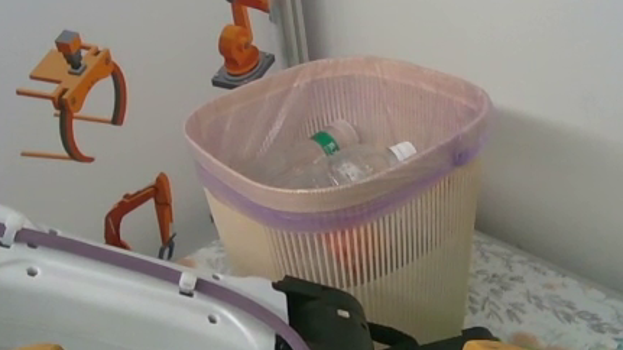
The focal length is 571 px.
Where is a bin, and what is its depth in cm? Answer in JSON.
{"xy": [374, 252], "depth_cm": 45.2}
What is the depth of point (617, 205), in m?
0.67
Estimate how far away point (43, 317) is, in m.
0.28
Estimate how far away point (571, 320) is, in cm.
64.2
